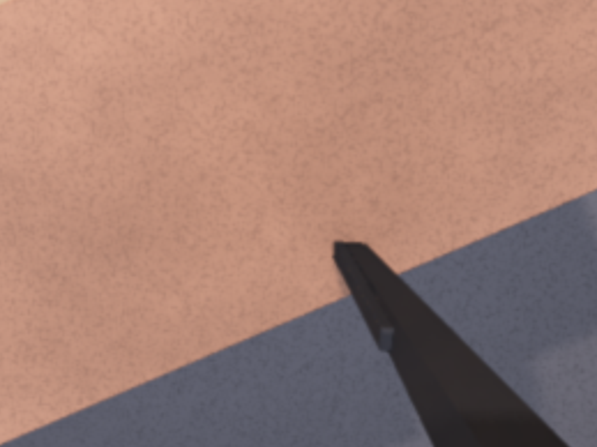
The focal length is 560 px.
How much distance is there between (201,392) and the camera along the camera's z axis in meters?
1.270

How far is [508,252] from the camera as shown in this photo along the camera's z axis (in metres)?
1.244

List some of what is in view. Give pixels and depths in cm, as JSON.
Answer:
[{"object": "box", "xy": [245, 104], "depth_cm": 11.6}]

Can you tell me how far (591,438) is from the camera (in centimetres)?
146.9

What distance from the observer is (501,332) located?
1321 millimetres
